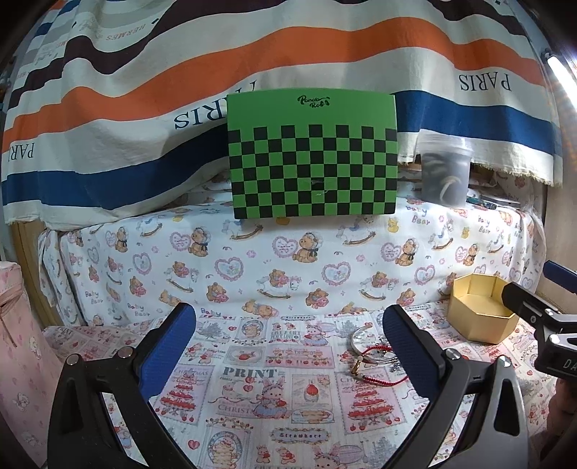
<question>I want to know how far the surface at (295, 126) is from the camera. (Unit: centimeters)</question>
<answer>approx. 18.9 centimeters</answer>
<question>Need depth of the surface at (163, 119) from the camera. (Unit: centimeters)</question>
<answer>approx. 22.2 centimeters</answer>
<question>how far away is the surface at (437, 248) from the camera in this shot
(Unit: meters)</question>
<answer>approx. 0.254 meters</answer>
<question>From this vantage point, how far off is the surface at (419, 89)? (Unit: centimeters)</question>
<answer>approx. 21.2 centimeters</answer>
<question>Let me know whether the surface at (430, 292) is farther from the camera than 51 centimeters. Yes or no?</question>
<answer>no</answer>
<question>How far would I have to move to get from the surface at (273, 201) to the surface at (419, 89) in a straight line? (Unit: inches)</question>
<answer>approx. 10.2 inches</answer>
